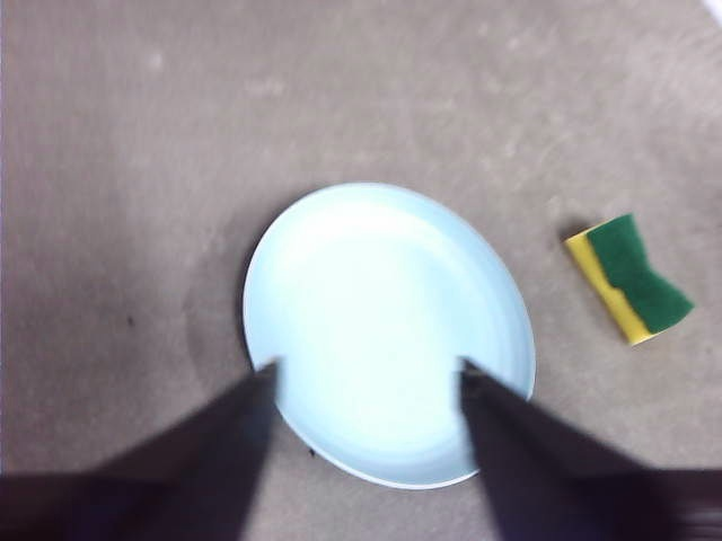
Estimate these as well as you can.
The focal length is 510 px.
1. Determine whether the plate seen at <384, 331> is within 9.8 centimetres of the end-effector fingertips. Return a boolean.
False
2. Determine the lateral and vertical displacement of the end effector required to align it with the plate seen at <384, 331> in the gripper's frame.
Right 0.9 centimetres; down 8.4 centimetres
